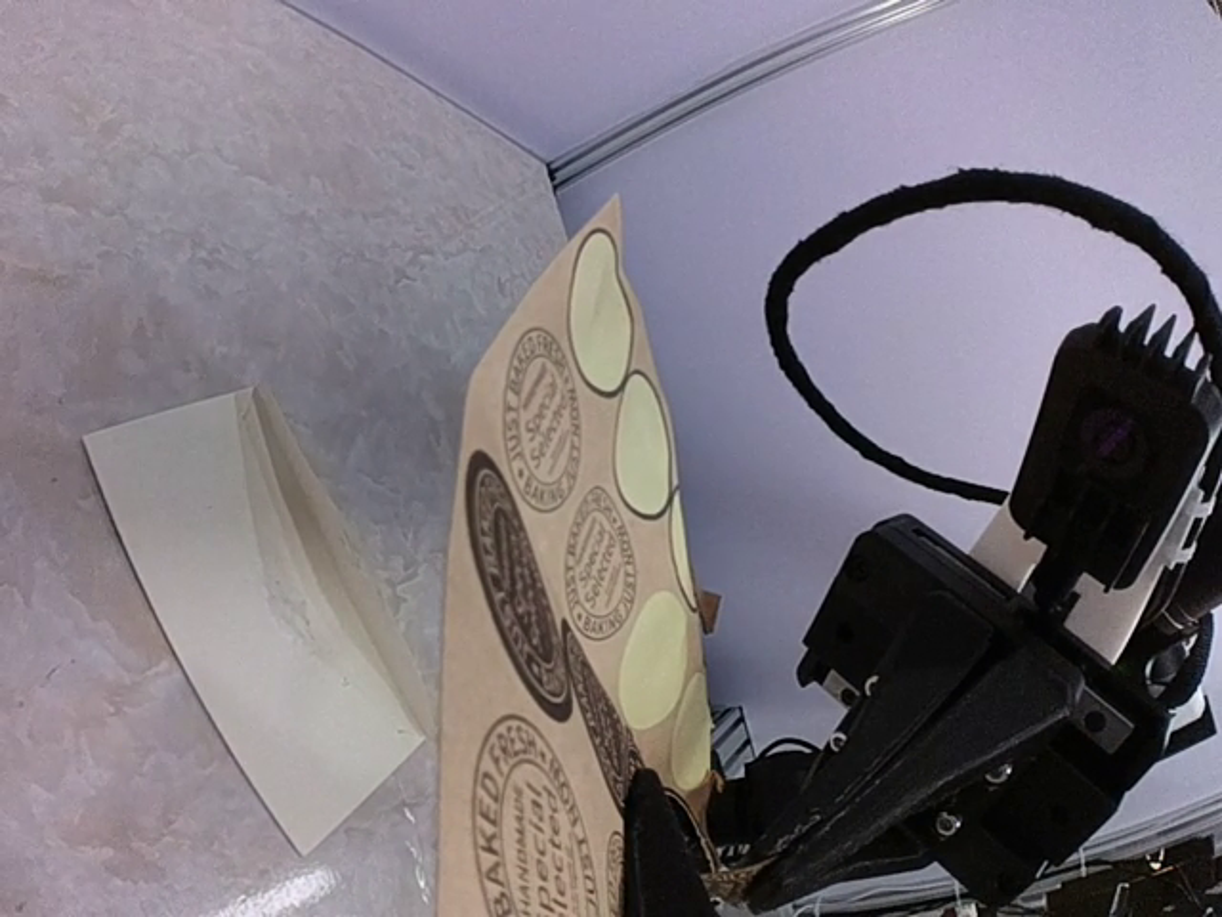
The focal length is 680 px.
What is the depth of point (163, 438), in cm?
27.6
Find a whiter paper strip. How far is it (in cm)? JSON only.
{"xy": [222, 514], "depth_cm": 29.4}
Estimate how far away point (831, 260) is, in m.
0.722
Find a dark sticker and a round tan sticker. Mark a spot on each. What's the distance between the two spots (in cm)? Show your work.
Dark sticker: pixel (506, 564), depth ≈ 6.8 cm
Round tan sticker: pixel (541, 392), depth ≈ 8.3 cm
Offset in the image plane ≈ 1.9 cm
Depth offset = 8.3 − 6.8 = 1.5 cm
Straight-line distance = √(offset in the image plane² + depth offset²) = √(1.9² + 1.5²) = 2.4 cm
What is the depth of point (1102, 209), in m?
0.094
